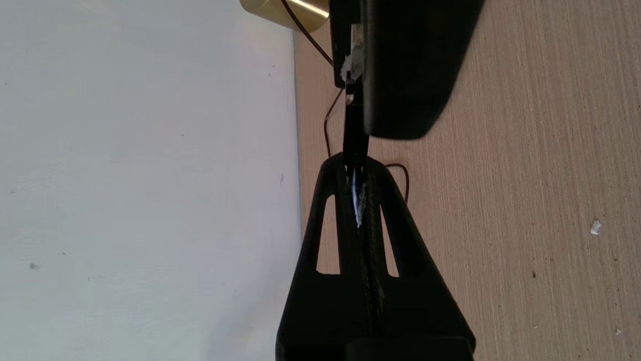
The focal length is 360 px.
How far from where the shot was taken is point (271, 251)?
52.3 cm

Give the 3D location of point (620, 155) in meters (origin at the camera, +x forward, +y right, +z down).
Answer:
(0.277, 0.233, -0.019)

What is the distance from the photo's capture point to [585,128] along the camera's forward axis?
0.295m

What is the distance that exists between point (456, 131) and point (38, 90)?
44.5 cm

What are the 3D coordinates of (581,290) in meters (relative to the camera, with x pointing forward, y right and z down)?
(0.289, 0.211, 0.089)

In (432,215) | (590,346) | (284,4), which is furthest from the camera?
(284,4)

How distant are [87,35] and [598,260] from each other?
56.1cm

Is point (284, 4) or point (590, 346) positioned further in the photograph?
point (284, 4)

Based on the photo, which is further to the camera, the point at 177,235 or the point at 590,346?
the point at 177,235

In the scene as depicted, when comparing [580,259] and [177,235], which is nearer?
[580,259]

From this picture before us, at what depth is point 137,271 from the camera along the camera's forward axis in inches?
16.16

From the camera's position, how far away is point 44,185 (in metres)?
0.370

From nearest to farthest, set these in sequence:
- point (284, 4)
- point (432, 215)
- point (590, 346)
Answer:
1. point (590, 346)
2. point (432, 215)
3. point (284, 4)

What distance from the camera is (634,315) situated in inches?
10.43

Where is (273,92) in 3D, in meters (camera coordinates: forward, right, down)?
(0.570, -0.076, -0.140)

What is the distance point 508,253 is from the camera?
33.3cm

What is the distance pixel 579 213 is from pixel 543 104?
0.327 feet

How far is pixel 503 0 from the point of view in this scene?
1.166ft

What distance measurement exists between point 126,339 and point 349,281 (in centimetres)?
41.2

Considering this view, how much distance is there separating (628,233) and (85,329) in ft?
1.645

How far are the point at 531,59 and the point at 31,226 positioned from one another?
0.510 metres

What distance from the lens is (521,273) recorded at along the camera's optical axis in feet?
1.059

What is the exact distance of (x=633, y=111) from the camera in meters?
0.274
